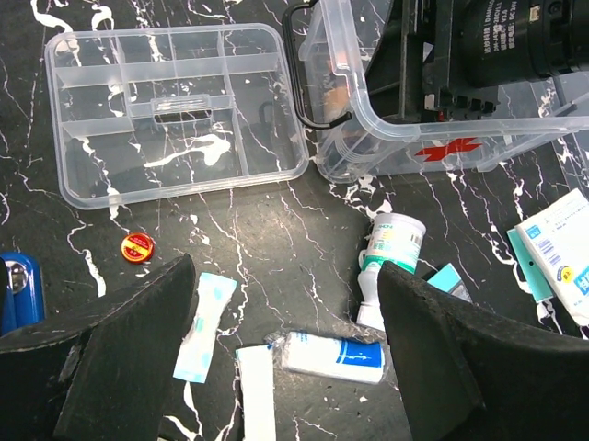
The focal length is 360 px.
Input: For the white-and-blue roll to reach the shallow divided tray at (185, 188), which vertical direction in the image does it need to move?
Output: up
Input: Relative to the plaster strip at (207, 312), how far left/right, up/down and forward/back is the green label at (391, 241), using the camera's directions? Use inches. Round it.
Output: 6 in right, 2 in up and 0 in forward
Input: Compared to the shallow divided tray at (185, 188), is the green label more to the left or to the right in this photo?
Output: right
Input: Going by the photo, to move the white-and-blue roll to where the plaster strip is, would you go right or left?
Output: left
